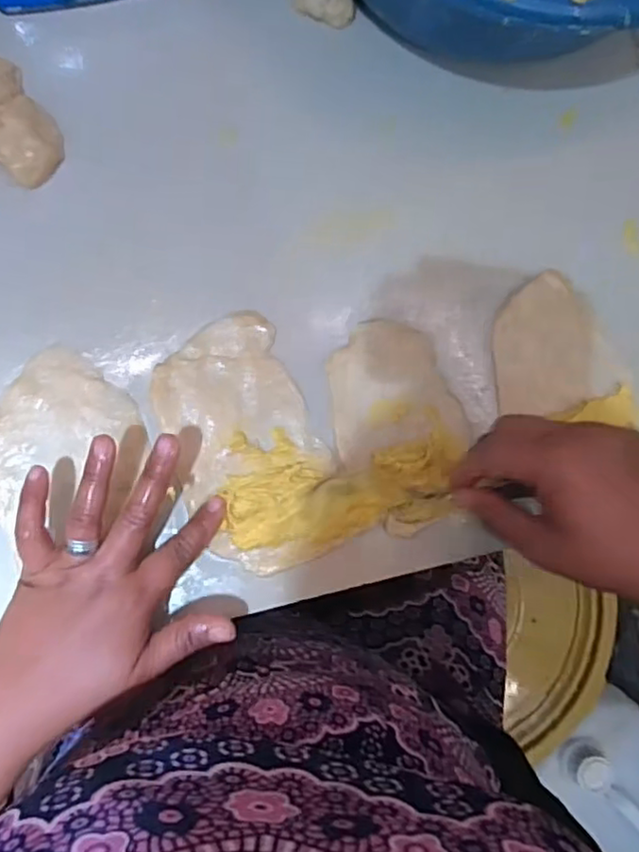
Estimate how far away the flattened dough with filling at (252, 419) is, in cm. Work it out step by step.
Edge pixels: (197, 332), (300, 563)
True size ≈ 16.0 cm
Size in the image = √((300 - 197)² + (563 - 332)²) = 253 px
Focal length ≈ 620 px
Distance from the camera = focal length · true size / size in the image = 620 · 16.0 / 253 = 39.2 cm
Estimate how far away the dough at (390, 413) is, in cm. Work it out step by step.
Edge pixels: (357, 326), (447, 513)
True size ≈ 13.5 cm
Size in the image = √((447 - 357)² + (513 - 326)²) = 208 px
Distance from the camera = focal length · true size / size in the image = 620 · 13.5 / 208 = 40.2 cm
